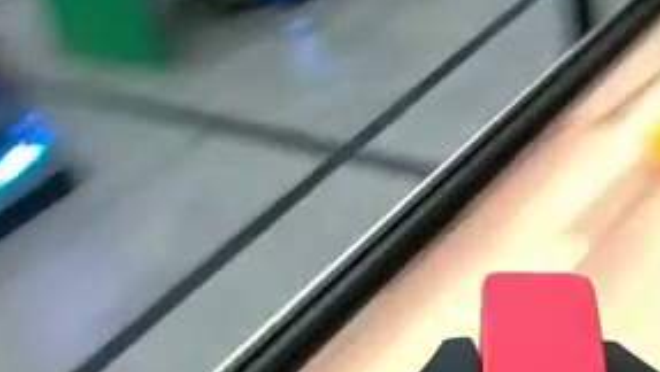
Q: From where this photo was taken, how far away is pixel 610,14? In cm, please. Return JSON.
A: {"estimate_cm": 63.0}
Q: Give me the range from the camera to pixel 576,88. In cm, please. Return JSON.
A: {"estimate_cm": 54.6}
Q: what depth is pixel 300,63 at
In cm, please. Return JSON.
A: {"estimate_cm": 308.0}
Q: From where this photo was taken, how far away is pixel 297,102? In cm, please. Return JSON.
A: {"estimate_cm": 278.5}
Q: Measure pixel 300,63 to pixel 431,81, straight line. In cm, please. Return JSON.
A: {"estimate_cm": 67.0}
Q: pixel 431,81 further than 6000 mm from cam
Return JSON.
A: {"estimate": false}
